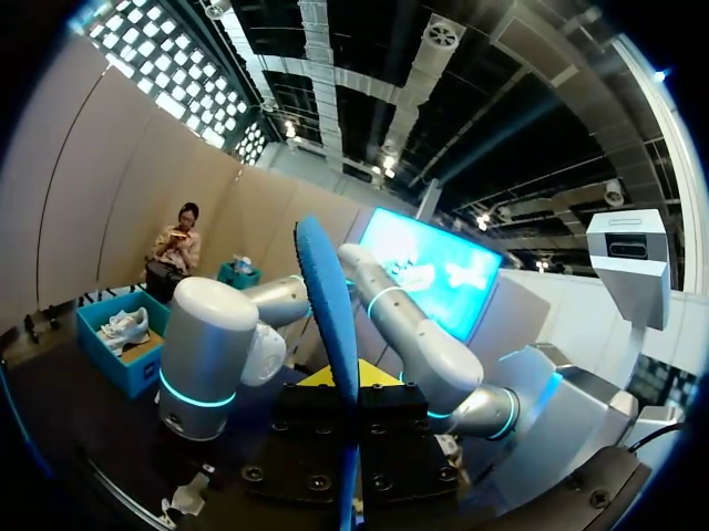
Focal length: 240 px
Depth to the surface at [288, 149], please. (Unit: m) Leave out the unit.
7.35

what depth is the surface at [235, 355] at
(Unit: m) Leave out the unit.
0.19

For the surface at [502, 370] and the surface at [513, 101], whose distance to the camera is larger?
surface at [513, 101]

